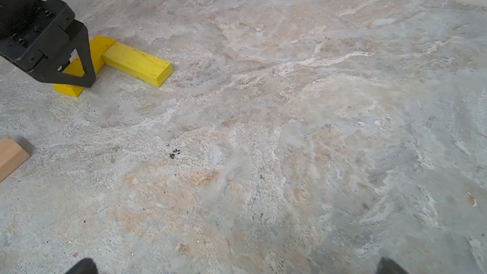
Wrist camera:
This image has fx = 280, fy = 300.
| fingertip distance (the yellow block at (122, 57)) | 31 centimeters |
